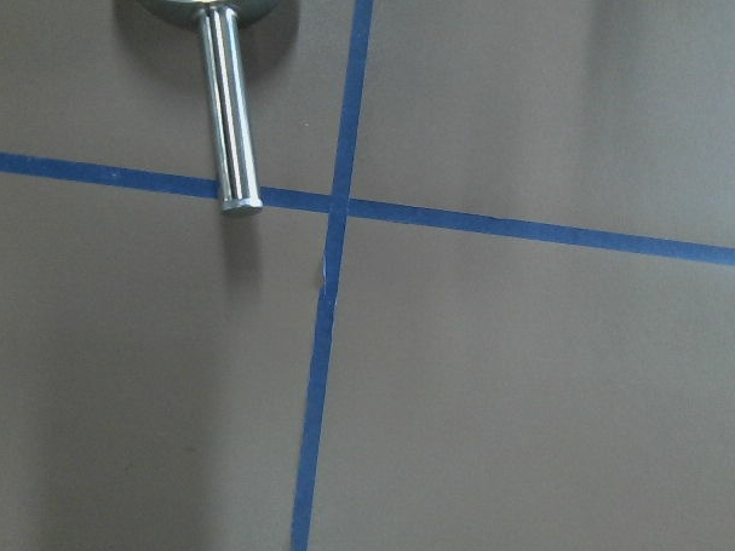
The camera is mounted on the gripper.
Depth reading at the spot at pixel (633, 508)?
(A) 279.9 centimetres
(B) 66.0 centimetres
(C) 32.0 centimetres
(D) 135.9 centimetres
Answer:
(C)
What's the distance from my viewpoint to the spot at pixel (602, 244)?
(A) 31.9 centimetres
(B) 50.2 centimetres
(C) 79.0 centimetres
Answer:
(A)
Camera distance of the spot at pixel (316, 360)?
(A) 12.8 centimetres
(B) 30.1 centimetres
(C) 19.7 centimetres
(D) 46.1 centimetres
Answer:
(B)
